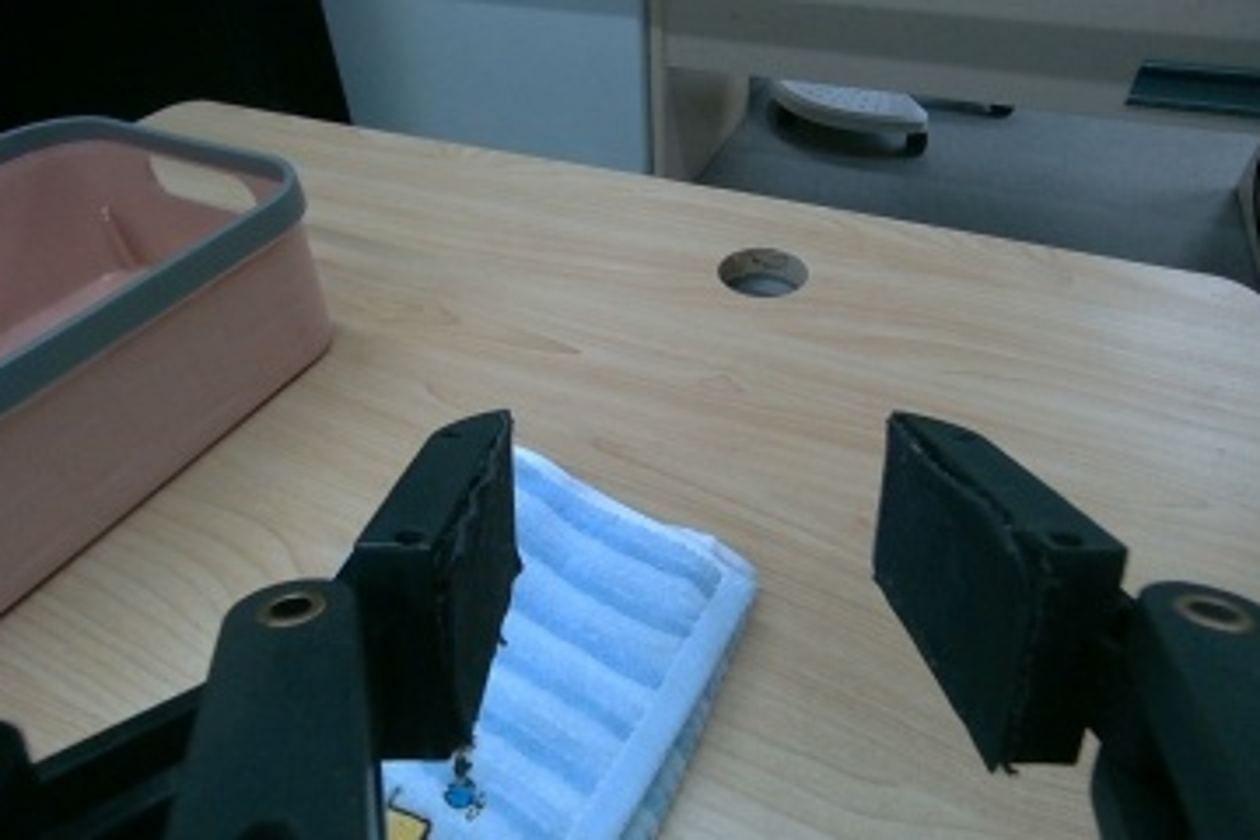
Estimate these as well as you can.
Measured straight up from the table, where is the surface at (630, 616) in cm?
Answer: approximately 1.8cm
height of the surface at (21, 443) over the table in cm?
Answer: approximately 6.0cm
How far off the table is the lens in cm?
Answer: approximately 23.5cm
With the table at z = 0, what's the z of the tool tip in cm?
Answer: approximately 15.3cm
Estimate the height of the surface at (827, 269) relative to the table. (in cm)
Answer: approximately 0.0cm
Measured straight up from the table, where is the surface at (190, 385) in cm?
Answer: approximately 3.6cm
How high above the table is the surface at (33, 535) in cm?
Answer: approximately 2.3cm
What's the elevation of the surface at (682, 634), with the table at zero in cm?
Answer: approximately 2.2cm
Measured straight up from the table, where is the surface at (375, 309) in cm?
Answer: approximately 0.0cm
